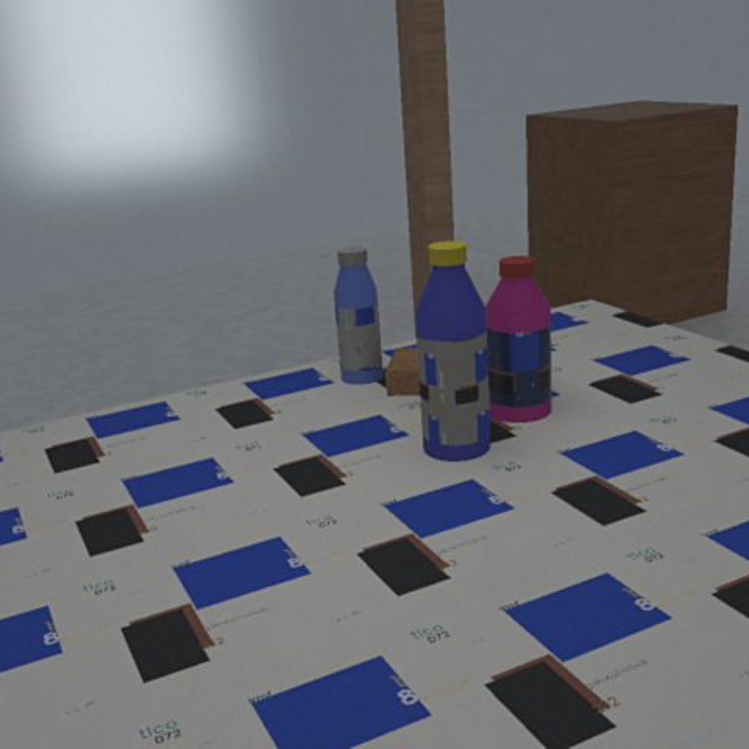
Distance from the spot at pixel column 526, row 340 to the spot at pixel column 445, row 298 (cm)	11.4
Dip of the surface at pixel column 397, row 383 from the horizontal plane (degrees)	90
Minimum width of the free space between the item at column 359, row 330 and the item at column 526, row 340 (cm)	13.7
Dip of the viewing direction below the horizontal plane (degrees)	20
